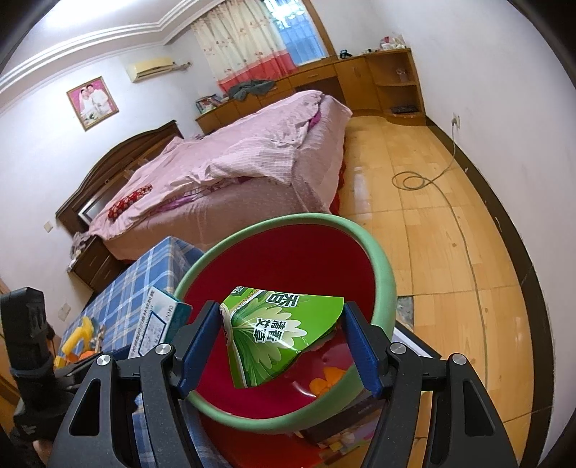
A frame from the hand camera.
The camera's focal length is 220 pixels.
### I'd like the distance from the camera to the green wrapper at column 274, row 338. (Unit: centimeters)
~10.1 centimetres.

### I'd like the distance from the camera to the surface at column 233, row 194. (Unit: centimeters)
~80.0 centimetres.

### I'd like the distance from the camera to the surface at column 346, row 314. (Unit: centimeters)
~10.9 centimetres.

### I'd like the distance from the camera to the surface at column 127, row 229. (Unit: centimeters)
~122.3 centimetres.

### I'd like the distance from the camera to the surface at column 449, row 153. (Unit: centimeters)
~117.9 centimetres.

### I'd like the distance from the camera to the surface at column 435, row 295. (Unit: centimeters)
~64.7 centimetres.

